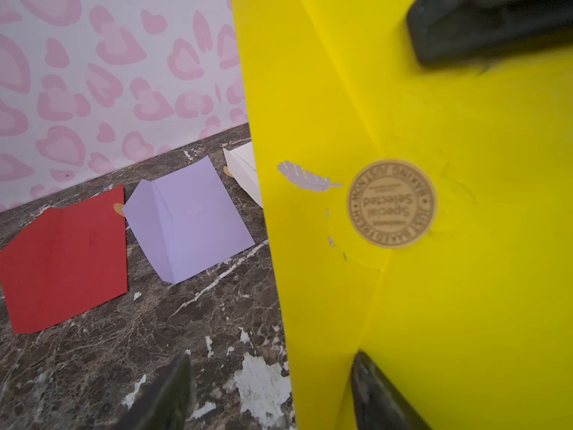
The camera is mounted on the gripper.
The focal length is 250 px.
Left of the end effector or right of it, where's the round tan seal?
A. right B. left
A

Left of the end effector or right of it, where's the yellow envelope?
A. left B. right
B

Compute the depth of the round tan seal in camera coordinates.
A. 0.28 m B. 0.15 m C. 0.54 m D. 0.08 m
D

